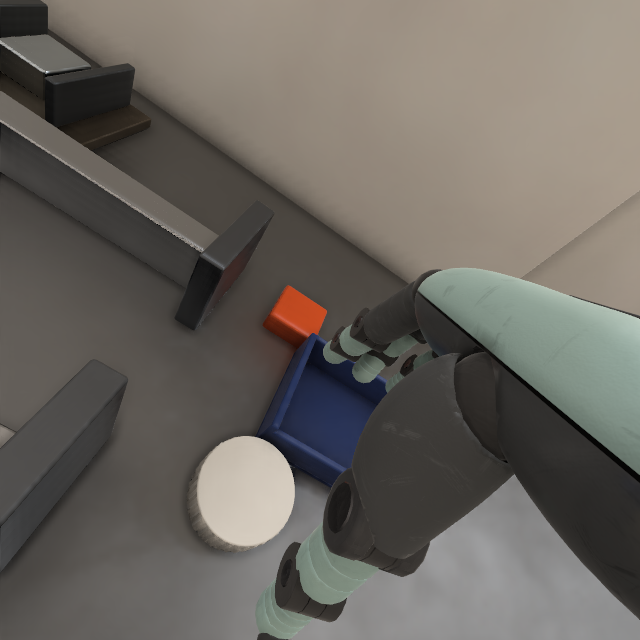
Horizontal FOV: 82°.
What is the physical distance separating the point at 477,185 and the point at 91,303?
16.25 inches

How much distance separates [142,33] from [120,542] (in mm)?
512

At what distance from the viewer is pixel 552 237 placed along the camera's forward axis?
17.25 inches

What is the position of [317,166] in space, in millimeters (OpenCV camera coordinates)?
(-3, -195, 461)

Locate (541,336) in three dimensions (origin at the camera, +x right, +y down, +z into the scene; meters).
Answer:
(0.039, 0.003, 0.064)

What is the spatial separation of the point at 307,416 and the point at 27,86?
1.341ft

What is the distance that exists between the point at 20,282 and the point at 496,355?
1.023 ft

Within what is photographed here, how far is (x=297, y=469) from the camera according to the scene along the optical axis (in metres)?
0.28

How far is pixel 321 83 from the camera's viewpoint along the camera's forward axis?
40.2cm

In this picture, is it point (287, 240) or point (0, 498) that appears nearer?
point (0, 498)

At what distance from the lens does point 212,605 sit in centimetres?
20.9

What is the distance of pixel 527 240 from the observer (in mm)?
448

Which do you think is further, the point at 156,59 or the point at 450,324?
the point at 156,59

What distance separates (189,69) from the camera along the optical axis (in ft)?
1.41

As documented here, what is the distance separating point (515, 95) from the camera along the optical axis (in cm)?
36.3

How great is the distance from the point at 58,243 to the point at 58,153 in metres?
0.07

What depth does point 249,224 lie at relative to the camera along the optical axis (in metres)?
0.30

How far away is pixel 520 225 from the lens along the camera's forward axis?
440mm

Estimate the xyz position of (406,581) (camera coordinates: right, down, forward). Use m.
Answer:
(0.066, 0.198, 0.276)

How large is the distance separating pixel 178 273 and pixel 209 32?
11.37 inches

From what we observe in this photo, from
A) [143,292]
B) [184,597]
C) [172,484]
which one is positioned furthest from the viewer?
[143,292]

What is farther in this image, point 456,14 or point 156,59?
point 156,59

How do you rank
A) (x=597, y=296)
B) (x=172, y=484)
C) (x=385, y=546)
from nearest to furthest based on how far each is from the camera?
(x=385, y=546), (x=172, y=484), (x=597, y=296)
